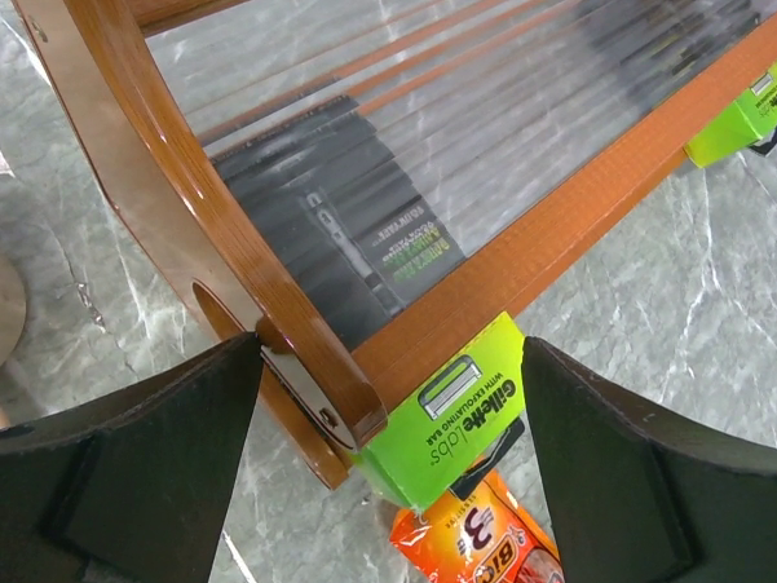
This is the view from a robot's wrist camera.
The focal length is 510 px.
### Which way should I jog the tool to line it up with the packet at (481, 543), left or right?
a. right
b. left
a.

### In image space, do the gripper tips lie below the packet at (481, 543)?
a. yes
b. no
b.

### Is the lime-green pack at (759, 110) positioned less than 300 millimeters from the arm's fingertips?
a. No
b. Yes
a.

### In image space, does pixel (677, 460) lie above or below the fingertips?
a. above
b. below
b.

